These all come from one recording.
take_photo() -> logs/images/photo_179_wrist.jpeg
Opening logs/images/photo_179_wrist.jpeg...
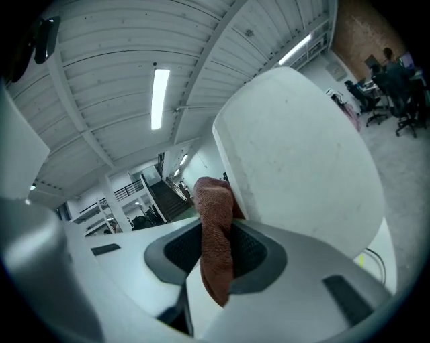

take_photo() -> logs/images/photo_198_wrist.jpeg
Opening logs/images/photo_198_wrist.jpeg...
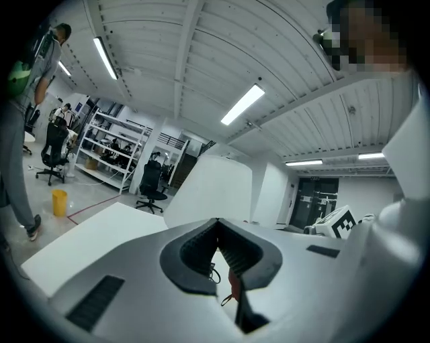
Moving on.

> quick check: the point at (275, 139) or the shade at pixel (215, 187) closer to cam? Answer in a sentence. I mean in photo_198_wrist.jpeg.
Of the point at (275, 139) and the shade at pixel (215, 187), the camera is closer to the shade at pixel (215, 187).
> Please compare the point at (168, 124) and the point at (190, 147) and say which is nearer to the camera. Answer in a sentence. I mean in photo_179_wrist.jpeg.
Of the point at (168, 124) and the point at (190, 147), the camera is closer to the point at (168, 124).
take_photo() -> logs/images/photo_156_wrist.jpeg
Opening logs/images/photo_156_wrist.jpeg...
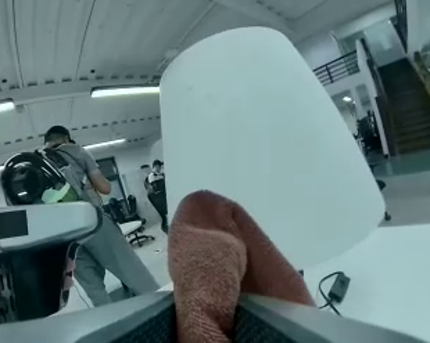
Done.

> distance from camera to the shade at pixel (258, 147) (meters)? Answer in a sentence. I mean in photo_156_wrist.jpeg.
The shade at pixel (258, 147) has a depth from the camera of 0.12 m.
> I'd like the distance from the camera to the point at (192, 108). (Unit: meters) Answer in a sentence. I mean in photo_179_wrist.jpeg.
Measured from the camera, the point at (192, 108) is 2.42 m away.
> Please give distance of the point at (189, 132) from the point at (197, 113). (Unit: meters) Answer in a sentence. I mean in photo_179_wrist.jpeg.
As the crow flies, the point at (189, 132) to the point at (197, 113) is 0.86 m.
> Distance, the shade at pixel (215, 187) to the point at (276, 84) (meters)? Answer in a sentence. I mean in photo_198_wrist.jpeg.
The Euclidean distance from the shade at pixel (215, 187) to the point at (276, 84) measures 2.05 m.
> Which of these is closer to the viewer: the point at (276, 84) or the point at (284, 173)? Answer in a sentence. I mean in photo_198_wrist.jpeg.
The nearer to the camera, of the point at (276, 84) and the point at (284, 173), is the point at (276, 84).
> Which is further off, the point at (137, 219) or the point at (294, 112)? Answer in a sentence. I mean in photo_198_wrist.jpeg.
Of the two, the point at (137, 219) and the point at (294, 112), the farther is the point at (294, 112).
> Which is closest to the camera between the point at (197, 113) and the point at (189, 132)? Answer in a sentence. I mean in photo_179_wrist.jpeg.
Of the point at (197, 113) and the point at (189, 132), the lower depth value goes to the point at (197, 113).
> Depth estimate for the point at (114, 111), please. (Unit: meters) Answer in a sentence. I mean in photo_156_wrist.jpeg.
The point at (114, 111) appears at a camera distance of 3.98 m.
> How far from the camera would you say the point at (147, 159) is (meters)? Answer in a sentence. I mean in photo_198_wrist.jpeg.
The range from the camera to the point at (147, 159) is 2.69 m.
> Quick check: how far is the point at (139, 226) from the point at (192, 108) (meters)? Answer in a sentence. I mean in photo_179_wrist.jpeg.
In the real scene, the point at (139, 226) and the point at (192, 108) are separated by 3.03 m, point to point.
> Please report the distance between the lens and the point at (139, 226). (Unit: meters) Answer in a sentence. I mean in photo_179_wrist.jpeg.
The camera sees the point at (139, 226) at a depth of 1.56 m.
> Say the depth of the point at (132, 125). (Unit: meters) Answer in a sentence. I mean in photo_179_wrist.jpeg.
Looking through the camera, the point at (132, 125) is about 1.70 m away.
